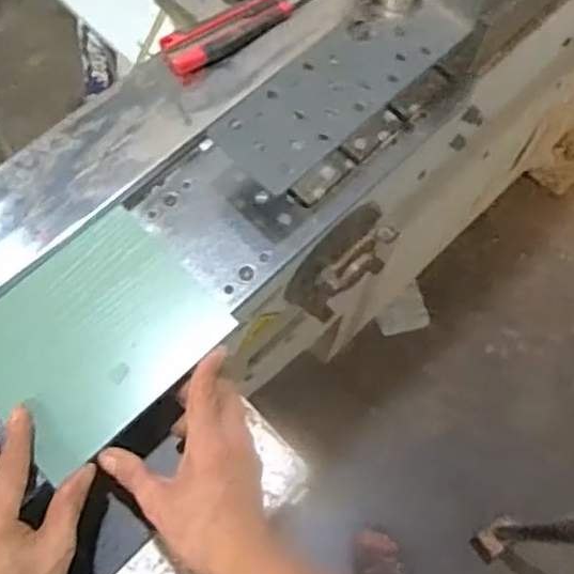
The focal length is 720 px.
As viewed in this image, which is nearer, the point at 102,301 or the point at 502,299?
the point at 102,301

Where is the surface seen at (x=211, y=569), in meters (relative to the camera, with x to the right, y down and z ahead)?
(-0.050, 0.184, 0.475)

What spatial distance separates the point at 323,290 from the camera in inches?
26.98

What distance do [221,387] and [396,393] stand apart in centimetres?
101.7

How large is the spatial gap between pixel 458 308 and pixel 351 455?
399 millimetres

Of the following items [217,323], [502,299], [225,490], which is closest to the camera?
[225,490]

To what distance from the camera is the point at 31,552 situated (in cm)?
46.0

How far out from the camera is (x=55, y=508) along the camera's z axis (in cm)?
49.5

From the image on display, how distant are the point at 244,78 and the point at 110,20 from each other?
64.5 cm

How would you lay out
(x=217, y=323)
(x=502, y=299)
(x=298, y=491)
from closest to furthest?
(x=217, y=323) → (x=298, y=491) → (x=502, y=299)

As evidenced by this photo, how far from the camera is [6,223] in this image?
56.8cm

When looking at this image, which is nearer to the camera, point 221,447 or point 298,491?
point 221,447

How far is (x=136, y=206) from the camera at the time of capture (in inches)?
23.28

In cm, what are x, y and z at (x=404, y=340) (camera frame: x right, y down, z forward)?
(24.7, 11.2, 153.3)

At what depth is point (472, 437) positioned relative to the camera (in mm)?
1523

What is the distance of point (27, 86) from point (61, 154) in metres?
1.397

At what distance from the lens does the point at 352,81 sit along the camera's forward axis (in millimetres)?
570

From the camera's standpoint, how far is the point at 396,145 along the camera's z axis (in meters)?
0.633

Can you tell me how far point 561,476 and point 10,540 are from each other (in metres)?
1.309

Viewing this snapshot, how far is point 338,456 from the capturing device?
1473 millimetres

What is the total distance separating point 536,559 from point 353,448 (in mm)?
409

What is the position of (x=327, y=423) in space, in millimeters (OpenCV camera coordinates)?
(82, 277, 1474)

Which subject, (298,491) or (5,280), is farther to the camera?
(298,491)
